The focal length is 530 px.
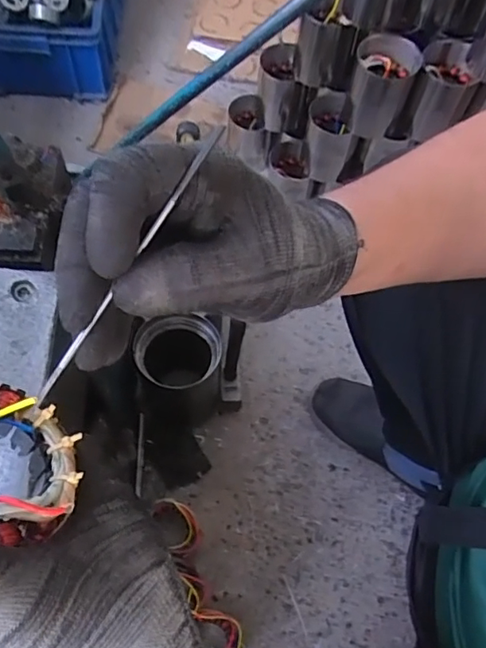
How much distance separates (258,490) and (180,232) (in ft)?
2.093

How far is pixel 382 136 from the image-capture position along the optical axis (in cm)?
91.0

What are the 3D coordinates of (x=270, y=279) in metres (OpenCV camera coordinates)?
(0.012, -0.016, 0.246)

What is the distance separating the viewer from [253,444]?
2.758 ft

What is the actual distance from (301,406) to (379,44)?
55.3cm

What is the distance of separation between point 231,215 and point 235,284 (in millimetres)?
32

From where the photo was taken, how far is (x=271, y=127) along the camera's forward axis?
1059 millimetres

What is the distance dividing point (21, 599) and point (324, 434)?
69.9cm

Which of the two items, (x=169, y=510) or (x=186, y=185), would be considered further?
(x=169, y=510)

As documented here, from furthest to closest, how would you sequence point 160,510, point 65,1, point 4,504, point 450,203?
1. point 65,1
2. point 160,510
3. point 450,203
4. point 4,504

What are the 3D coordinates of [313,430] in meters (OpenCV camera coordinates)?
(0.113, 0.187, 0.853)

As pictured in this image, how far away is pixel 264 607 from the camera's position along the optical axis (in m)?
0.711

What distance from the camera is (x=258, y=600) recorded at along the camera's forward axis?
28.11 inches

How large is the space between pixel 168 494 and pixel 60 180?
46.1cm

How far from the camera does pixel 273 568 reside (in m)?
0.739

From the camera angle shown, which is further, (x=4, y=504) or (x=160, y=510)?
(x=160, y=510)

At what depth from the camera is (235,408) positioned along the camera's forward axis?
85.7 cm

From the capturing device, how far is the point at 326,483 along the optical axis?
809mm

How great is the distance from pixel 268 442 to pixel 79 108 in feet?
2.693

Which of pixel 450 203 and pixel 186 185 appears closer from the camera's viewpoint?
pixel 186 185

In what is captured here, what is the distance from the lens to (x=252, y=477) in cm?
81.1

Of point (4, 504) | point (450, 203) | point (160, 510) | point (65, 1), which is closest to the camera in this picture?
point (4, 504)

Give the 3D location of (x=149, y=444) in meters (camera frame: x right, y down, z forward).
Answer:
(-0.149, 0.199, 0.804)
